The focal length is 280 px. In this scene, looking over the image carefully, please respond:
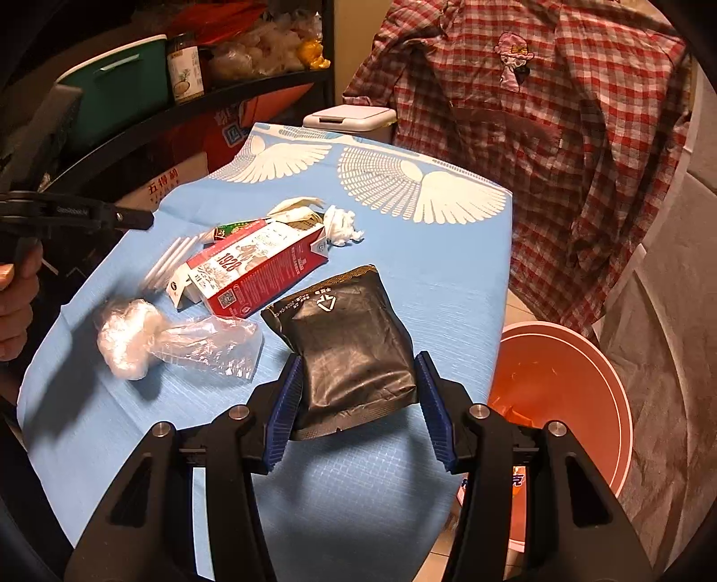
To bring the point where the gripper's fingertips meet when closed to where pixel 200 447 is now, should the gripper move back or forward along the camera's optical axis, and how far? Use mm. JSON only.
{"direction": "back", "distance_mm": 67}

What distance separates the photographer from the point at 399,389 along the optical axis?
4.42 inches

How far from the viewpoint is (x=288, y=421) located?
8.8 centimetres

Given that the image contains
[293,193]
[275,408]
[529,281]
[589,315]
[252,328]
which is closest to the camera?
[275,408]

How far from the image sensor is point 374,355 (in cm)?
12.1

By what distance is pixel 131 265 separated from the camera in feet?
0.83

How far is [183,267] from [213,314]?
73 millimetres

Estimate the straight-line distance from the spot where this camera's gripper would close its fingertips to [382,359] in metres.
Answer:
0.01

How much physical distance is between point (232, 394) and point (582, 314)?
1.930 ft

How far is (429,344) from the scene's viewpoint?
19.2 centimetres

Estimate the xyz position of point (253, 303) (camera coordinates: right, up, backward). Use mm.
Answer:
(-84, -8, -209)

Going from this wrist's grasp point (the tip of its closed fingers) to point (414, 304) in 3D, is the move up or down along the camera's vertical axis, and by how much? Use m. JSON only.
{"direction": "up", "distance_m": 0.028}

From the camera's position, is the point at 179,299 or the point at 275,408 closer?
the point at 275,408

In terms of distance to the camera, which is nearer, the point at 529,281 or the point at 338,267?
the point at 338,267

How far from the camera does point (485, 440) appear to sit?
61mm

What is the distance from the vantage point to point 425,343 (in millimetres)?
193

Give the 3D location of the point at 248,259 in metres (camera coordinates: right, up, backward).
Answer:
(-0.087, 0.027, -0.204)

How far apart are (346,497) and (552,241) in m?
0.64

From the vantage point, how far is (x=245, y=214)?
1.019 ft

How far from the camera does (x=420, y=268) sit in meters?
0.25

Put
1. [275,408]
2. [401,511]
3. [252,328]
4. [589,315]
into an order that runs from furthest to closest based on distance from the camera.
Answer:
[589,315] > [252,328] > [401,511] > [275,408]

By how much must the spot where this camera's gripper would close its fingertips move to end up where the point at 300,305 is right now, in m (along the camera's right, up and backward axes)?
(-0.031, 0.031, -0.010)

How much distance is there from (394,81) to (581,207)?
57.6 centimetres

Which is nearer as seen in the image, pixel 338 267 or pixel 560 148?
pixel 338 267

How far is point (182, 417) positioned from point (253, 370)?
0.07 meters

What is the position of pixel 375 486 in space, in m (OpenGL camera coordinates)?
(0.009, -0.105, -0.123)

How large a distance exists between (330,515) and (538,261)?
66.6 cm
